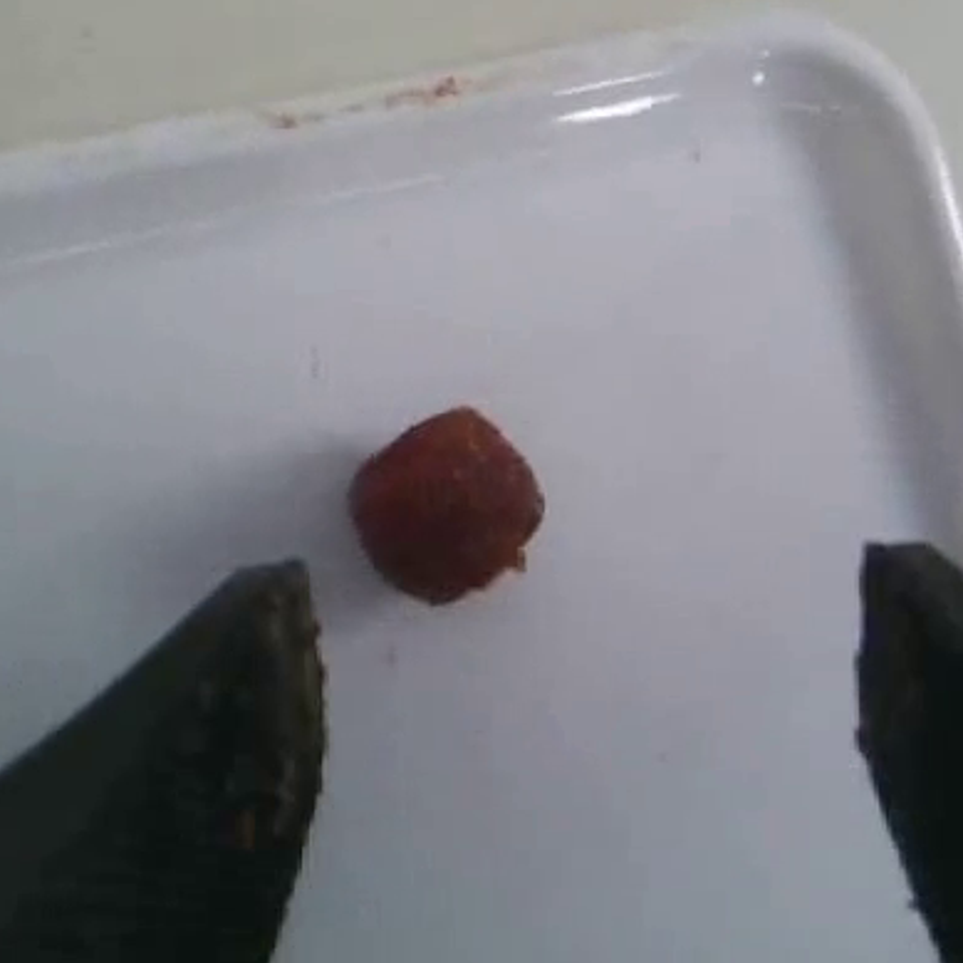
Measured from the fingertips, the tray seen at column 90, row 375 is 9.9 cm away.
